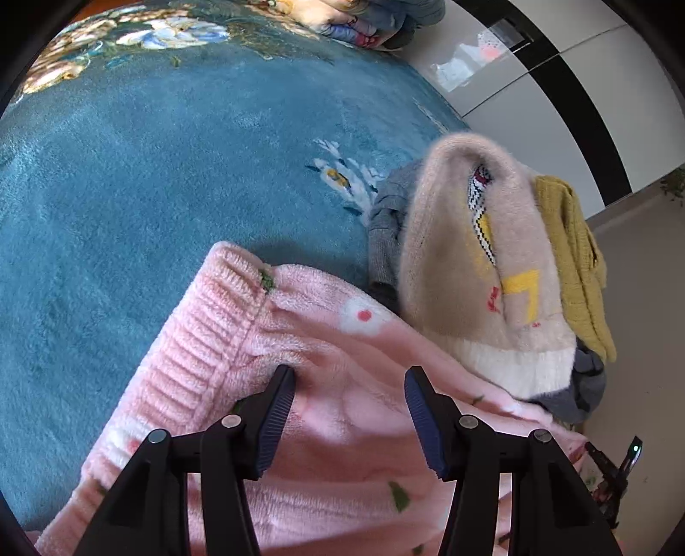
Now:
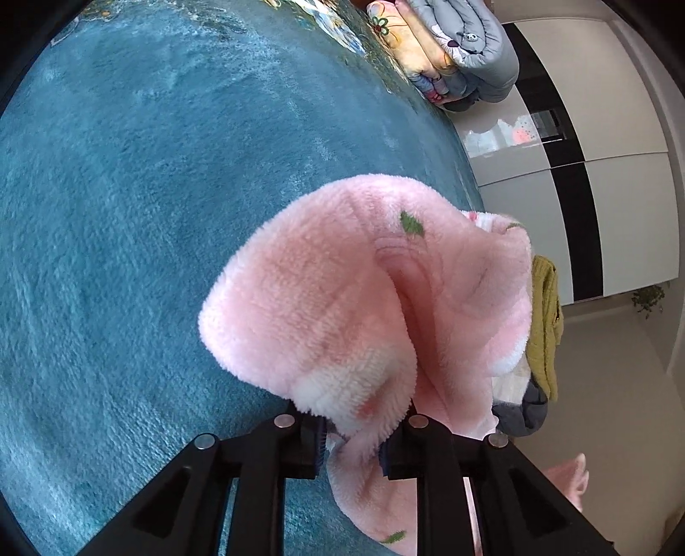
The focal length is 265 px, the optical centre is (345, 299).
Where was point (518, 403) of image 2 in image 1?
[565, 385]
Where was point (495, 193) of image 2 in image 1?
[482, 116]
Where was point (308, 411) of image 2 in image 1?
moved
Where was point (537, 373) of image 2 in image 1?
[585, 337]
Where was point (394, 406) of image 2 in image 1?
moved
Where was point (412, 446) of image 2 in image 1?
on the gripper
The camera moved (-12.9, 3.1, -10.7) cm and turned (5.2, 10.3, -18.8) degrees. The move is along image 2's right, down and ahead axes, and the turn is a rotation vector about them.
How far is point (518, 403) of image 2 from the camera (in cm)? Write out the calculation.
Match in image 1: (565, 385)
Lens distortion: too large to triangulate
Depth ≈ 39.5 cm
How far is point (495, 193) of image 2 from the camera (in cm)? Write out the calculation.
Match in image 1: (482, 116)
Lens distortion: too large to triangulate
Depth ≈ 148.9 cm
